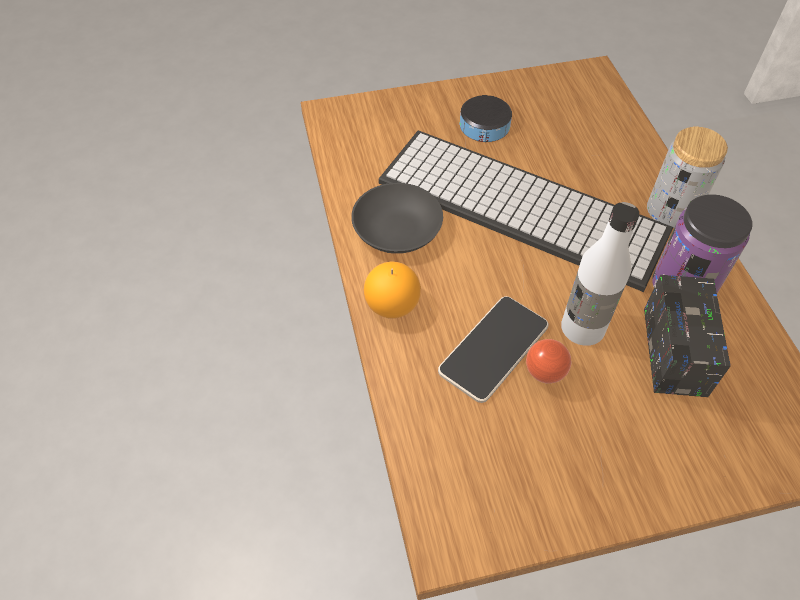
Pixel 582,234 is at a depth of 107.8 cm.
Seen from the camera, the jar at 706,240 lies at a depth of 90.6 cm.
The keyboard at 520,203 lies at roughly 111.5 cm from the camera.
